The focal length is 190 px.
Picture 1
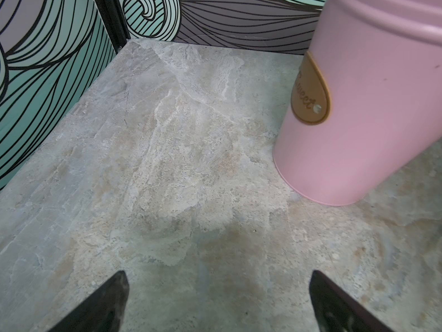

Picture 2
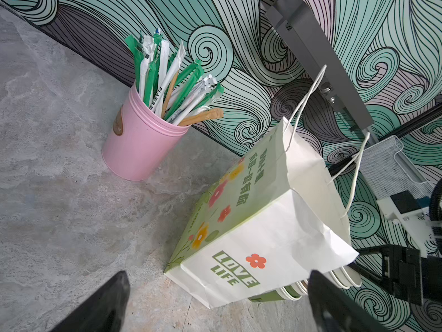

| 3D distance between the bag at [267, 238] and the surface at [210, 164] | 37.4 centimetres |
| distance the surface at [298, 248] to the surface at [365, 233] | 73.2 centimetres |
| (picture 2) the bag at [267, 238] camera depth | 21.8 centimetres |
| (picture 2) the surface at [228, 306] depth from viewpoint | 36.5 centimetres |
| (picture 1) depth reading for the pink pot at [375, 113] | 10.6 centimetres |
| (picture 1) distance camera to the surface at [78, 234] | 16.6 centimetres |
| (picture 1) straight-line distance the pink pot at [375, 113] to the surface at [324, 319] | 10.2 centimetres |
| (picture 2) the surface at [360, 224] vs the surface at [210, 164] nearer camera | the surface at [210, 164] |
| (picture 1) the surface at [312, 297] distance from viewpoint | 9.1 centimetres |
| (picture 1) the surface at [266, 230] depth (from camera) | 16.8 centimetres |
